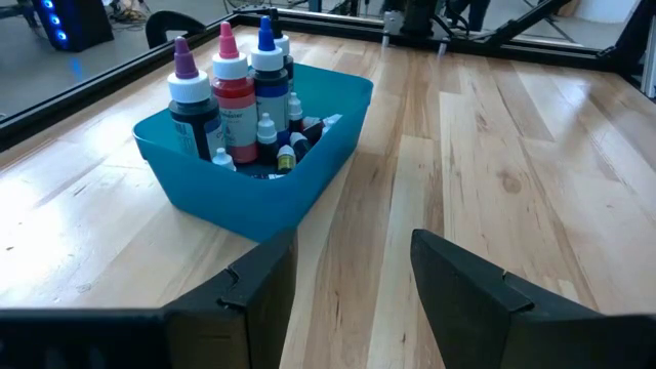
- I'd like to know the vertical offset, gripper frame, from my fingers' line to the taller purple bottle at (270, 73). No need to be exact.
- 0.05 m up
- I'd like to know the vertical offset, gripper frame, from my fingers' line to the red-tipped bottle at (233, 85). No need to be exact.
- 0.04 m up
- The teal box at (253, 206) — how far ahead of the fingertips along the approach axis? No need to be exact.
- roughly 0.10 m
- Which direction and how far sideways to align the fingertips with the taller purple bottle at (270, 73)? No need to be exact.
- 0.06 m left
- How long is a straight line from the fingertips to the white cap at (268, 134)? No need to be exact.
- roughly 0.20 m
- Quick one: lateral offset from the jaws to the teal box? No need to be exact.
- 0.06 m left
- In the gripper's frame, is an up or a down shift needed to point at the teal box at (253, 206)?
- down
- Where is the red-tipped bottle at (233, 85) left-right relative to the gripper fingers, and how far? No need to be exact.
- 0.09 m left
